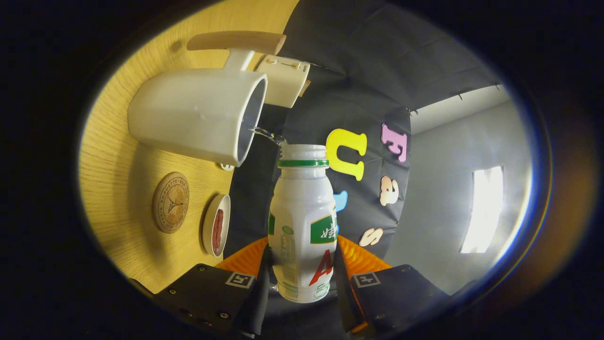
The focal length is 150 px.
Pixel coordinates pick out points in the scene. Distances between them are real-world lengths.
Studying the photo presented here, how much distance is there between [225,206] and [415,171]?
10.001 feet

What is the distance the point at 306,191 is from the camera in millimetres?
102

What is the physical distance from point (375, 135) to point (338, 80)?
0.636 meters

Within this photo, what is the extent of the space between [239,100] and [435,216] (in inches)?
110.60

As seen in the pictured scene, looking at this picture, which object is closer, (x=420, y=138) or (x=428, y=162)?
(x=428, y=162)

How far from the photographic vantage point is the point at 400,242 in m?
2.080

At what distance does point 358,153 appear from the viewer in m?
1.068

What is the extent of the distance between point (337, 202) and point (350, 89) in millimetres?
1098

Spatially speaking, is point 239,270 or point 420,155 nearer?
point 239,270

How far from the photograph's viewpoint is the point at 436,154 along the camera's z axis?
208.8cm

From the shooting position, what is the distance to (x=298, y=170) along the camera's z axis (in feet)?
0.342

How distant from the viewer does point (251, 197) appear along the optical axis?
78.0 cm

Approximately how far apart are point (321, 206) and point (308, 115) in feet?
3.172

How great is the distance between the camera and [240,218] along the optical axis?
0.755 metres

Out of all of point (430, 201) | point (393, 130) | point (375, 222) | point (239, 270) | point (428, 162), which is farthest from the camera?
point (428, 162)

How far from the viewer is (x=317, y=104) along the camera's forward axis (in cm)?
97.6

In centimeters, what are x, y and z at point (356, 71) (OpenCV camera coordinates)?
(46.2, -110.3, 105.3)

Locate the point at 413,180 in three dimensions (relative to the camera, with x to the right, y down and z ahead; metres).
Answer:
(1.998, 0.096, 2.374)

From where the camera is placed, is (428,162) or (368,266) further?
(428,162)

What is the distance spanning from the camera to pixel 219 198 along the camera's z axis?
368 mm

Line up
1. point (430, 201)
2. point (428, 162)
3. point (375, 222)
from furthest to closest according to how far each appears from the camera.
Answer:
point (428, 162) → point (430, 201) → point (375, 222)

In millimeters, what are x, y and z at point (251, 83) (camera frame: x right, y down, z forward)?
(-35, -69, 79)

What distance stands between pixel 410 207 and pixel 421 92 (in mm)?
2106
